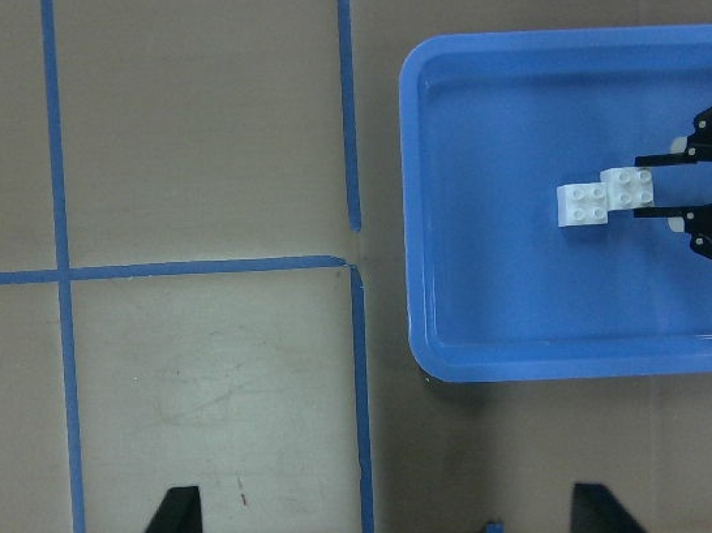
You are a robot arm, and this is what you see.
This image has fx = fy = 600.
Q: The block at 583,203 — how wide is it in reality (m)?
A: Approximately 0.036 meters.
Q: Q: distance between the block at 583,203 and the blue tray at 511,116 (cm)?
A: Approximately 9.1 centimeters.
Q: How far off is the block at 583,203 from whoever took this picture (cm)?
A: Approximately 46.8 centimeters.
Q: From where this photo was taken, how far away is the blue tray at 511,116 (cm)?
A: Approximately 48.8 centimeters.
